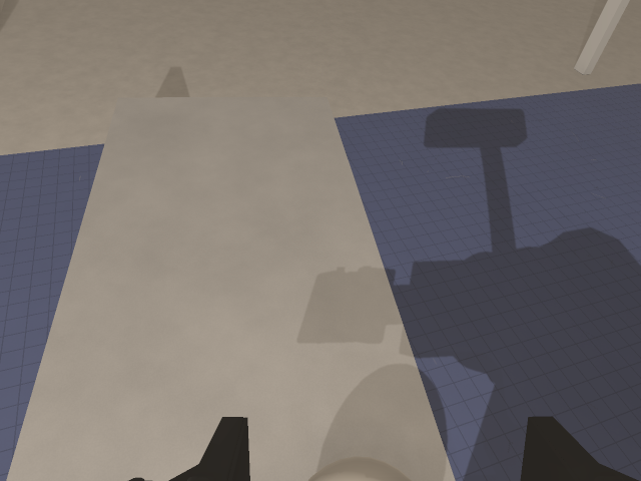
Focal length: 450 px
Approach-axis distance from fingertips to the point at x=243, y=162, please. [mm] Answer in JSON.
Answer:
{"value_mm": 259}
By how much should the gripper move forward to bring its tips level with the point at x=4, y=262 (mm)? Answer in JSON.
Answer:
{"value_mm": 154}
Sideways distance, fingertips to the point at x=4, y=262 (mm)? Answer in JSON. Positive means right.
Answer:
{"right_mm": -216}
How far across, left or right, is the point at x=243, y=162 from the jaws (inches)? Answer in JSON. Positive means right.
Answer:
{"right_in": -3.2}
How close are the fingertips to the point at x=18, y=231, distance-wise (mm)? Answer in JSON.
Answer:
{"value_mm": 282}
